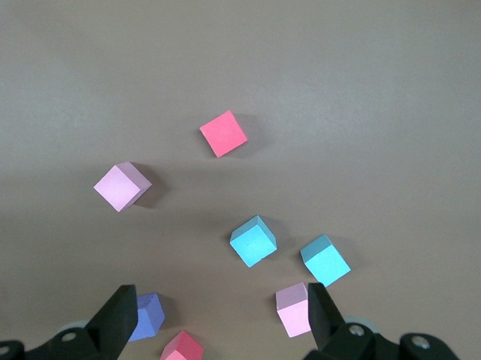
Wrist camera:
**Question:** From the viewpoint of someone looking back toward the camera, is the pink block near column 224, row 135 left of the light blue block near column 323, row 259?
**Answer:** no

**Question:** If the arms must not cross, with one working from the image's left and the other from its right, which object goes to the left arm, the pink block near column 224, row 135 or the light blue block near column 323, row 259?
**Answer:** the pink block

